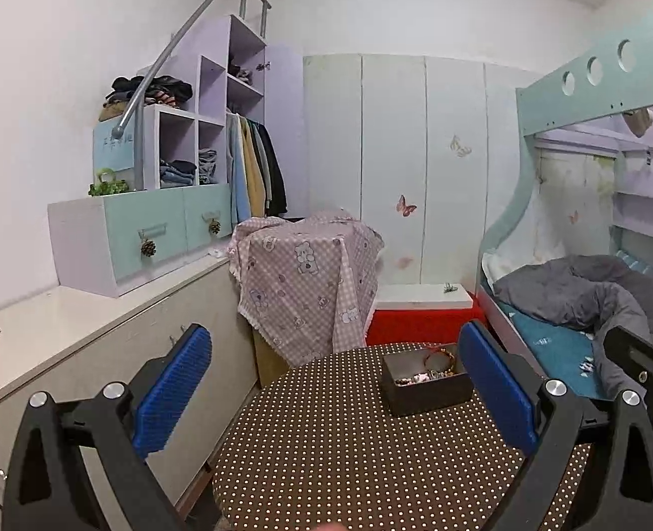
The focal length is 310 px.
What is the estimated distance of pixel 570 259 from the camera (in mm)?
1395

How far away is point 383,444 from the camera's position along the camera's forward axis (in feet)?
1.277

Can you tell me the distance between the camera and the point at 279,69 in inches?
63.67

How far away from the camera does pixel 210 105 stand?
4.107 feet

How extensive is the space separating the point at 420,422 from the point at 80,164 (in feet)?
4.350

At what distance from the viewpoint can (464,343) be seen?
108 mm

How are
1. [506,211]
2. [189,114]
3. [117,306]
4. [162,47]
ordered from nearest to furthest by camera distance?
[117,306] → [189,114] → [162,47] → [506,211]

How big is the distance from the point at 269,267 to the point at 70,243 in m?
0.795

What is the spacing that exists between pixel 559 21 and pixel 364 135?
183.5 cm

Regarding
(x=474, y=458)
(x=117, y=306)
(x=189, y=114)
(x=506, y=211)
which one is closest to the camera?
(x=474, y=458)

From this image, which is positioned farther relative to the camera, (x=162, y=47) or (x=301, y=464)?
(x=162, y=47)

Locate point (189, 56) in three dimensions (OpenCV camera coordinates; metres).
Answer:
(-0.587, -0.853, 0.989)

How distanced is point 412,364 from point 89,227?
0.909m

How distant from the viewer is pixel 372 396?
501mm

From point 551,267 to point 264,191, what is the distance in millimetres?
1625

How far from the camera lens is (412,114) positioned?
1.654 metres

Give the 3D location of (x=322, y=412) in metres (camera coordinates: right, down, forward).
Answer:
(-0.007, 0.240, 0.467)

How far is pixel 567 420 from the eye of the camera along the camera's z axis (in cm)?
5.4

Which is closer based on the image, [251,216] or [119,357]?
[119,357]

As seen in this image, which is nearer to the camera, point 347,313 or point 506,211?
point 347,313

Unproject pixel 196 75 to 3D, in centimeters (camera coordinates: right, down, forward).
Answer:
(-53.4, -75.1, 100.3)

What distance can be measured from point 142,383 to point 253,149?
4.986 ft

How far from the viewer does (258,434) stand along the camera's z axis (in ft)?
1.357
